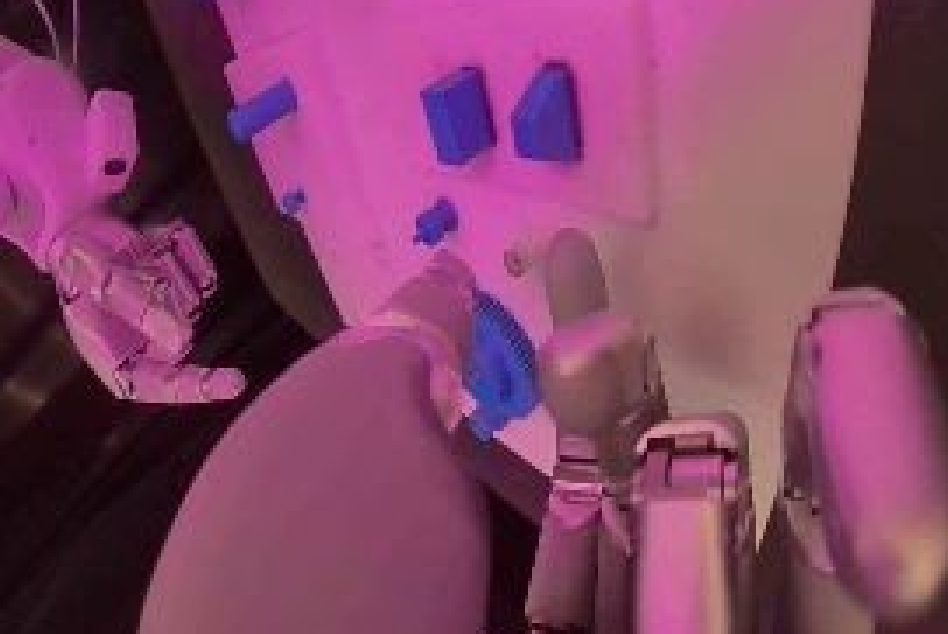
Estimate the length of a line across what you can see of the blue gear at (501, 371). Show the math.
Real size ~ 6.0 cm
Edge pixels: (501, 306), (501, 425)
Apparent size = 425 - 306 = 119 px
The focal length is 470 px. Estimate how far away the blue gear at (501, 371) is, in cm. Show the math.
Depth = focal length * real size / apparent size = 470 * 6.0 / 119 = 23.7 cm
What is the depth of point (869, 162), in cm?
8.8
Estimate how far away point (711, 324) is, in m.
0.148
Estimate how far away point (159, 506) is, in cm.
85.2
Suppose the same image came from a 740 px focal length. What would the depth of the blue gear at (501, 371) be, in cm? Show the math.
Depth = focal length * real size / apparent size = 740 * 6.0 / 119 = 37.3 cm
